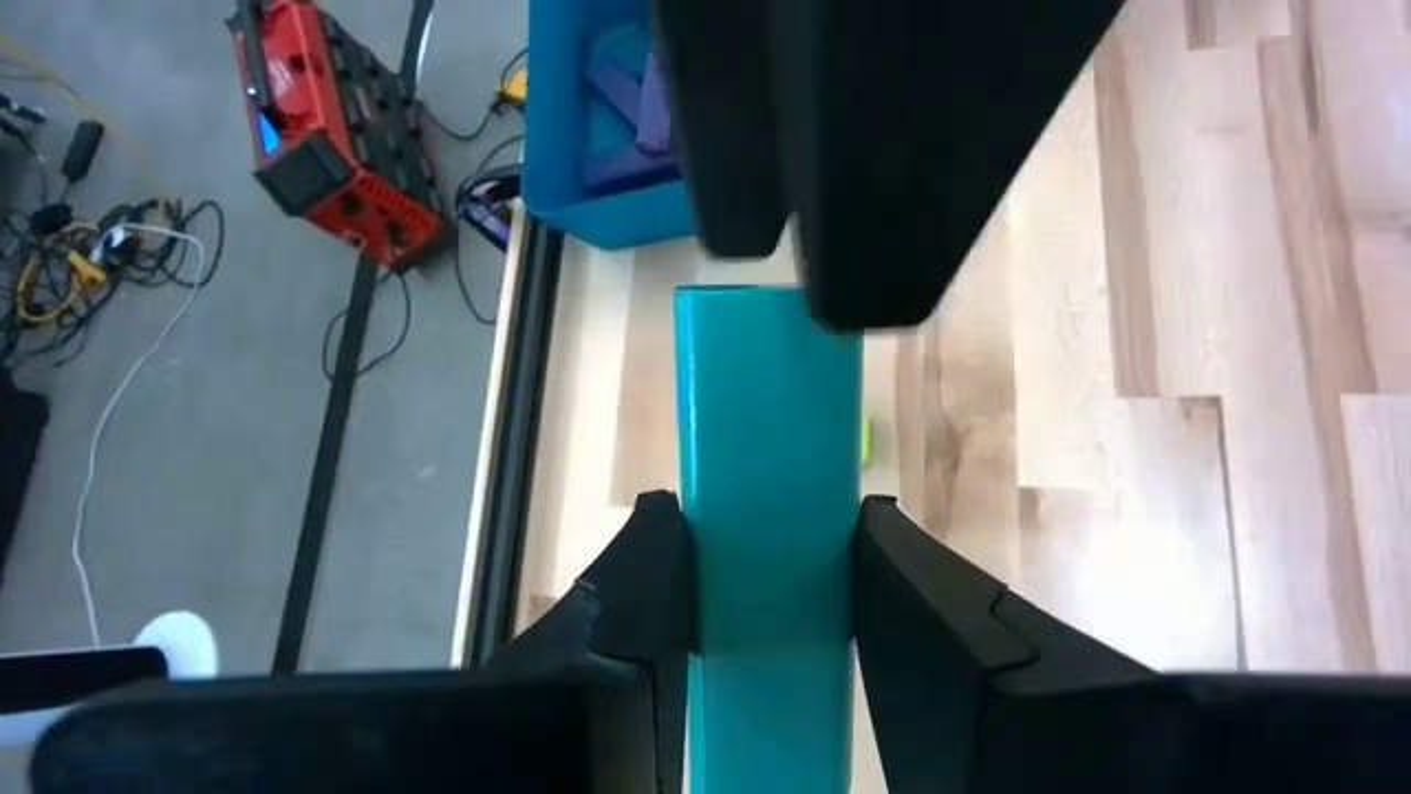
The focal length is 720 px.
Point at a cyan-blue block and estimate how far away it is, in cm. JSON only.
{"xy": [766, 371], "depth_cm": 9.1}
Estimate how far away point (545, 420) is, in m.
0.442
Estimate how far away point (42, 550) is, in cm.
188.6
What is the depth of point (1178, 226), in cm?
34.6
